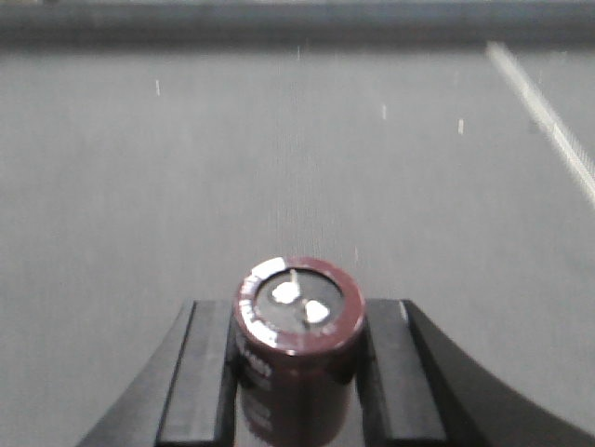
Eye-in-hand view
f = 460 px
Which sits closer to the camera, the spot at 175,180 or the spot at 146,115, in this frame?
The spot at 175,180 and the spot at 146,115 differ in depth, and the closer of them is the spot at 175,180.
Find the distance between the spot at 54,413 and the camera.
The camera sees the spot at 54,413 at a depth of 32.5 cm.
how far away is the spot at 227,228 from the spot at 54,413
In the real scene, the spot at 54,413 and the spot at 227,228 are separated by 20.2 cm, point to point.
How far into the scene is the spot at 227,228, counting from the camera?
The spot at 227,228 appears at a camera distance of 44.7 cm.
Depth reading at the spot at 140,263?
The image puts the spot at 140,263 at a depth of 41.6 cm.
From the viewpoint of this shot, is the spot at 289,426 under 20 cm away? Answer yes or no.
Yes.
